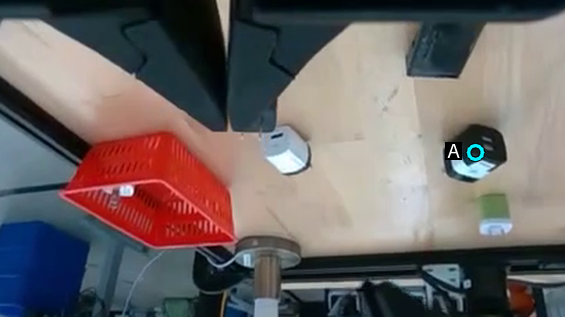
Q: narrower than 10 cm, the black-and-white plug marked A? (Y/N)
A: Y
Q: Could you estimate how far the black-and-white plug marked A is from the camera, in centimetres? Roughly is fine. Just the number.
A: 35
